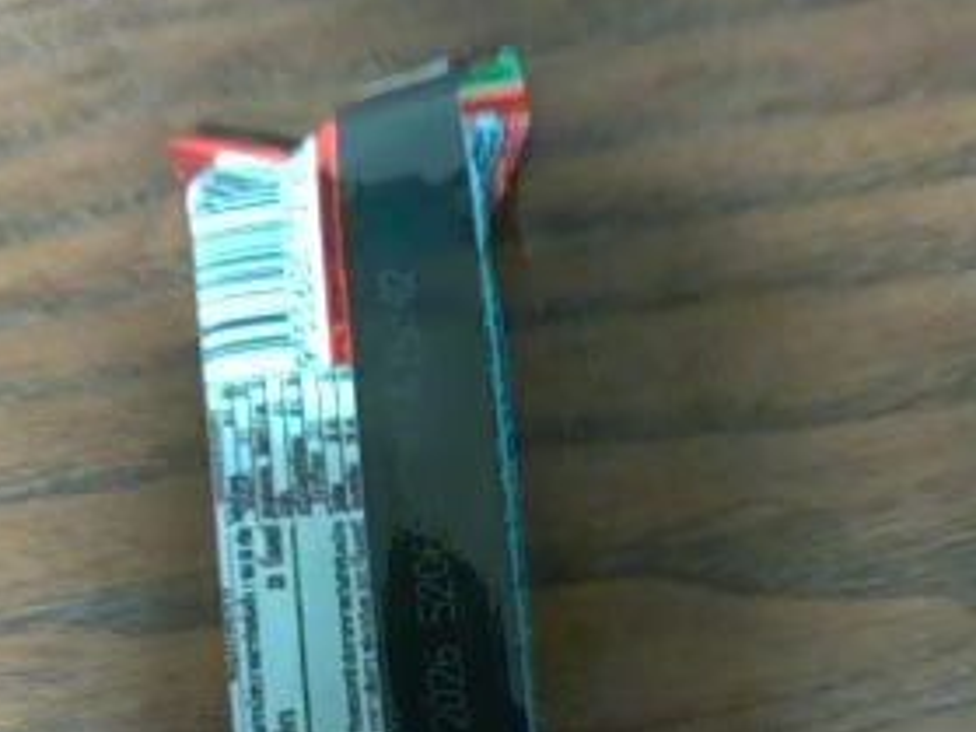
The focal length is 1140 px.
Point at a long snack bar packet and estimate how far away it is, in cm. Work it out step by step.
Location: (344, 218)
Endpoints: (222, 574), (523, 564)
Size in pixels = sqrt((523 - 222)^2 + (574 - 564)^2) = 301 px
Real size: about 2.8 cm
Distance from the camera = focal length * real size / size in pixels = 1140 * 2.8 / 301 = 10.6 cm
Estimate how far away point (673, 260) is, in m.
0.125
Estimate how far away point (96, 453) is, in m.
0.130
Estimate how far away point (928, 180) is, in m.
0.124
